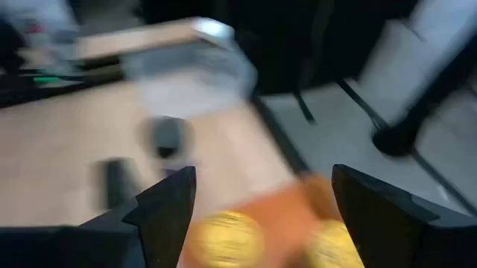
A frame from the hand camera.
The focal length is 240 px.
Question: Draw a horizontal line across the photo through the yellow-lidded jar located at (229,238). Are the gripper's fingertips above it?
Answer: yes

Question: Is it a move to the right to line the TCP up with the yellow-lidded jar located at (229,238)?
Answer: no

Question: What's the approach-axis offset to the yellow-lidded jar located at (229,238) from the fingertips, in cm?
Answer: 5.3

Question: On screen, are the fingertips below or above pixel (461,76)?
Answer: below

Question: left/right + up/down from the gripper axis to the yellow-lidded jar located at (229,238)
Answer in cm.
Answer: 1.9 to the left, then 8.8 down

